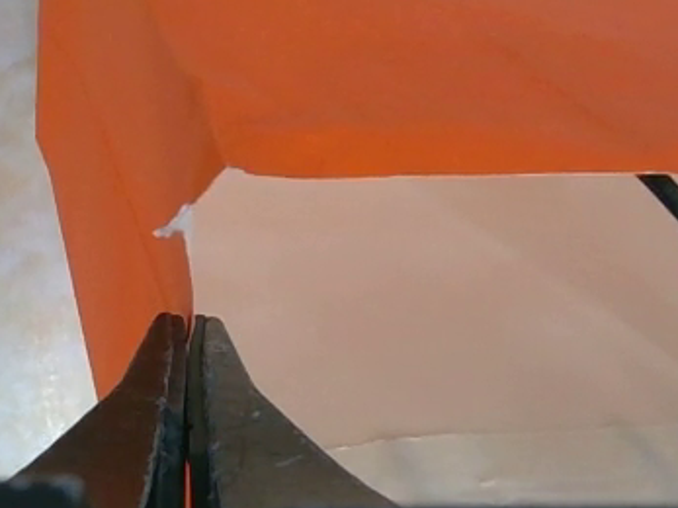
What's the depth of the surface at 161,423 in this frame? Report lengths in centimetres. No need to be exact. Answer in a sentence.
Seen from the camera, the surface at 161,423 lies at a depth of 9 cm.
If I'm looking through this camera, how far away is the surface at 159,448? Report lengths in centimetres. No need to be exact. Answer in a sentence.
The surface at 159,448 is at a depth of 9 cm.
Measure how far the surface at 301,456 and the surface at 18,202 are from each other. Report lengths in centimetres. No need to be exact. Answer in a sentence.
The surface at 301,456 and the surface at 18,202 sit about 33 cm from each other.
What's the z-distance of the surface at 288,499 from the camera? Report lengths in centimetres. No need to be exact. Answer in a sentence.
As far as I can tell, the surface at 288,499 is 7 cm from the camera.
